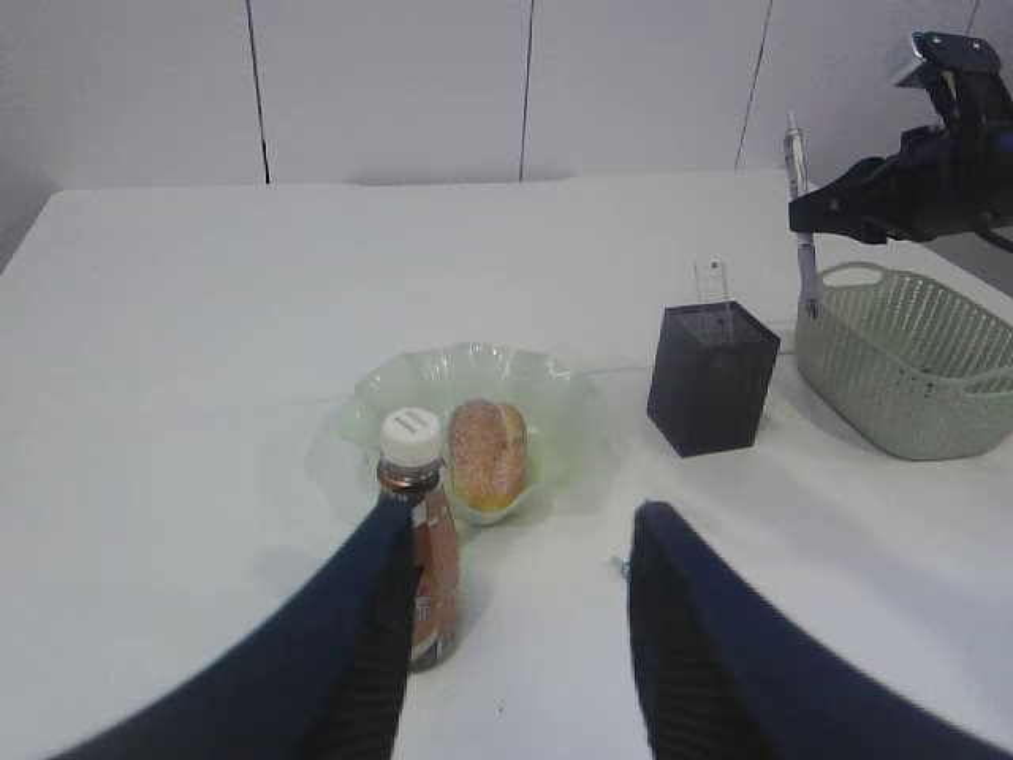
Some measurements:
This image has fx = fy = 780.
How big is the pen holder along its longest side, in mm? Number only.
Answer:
137
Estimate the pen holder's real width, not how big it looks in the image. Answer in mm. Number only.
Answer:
94
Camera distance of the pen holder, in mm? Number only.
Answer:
620
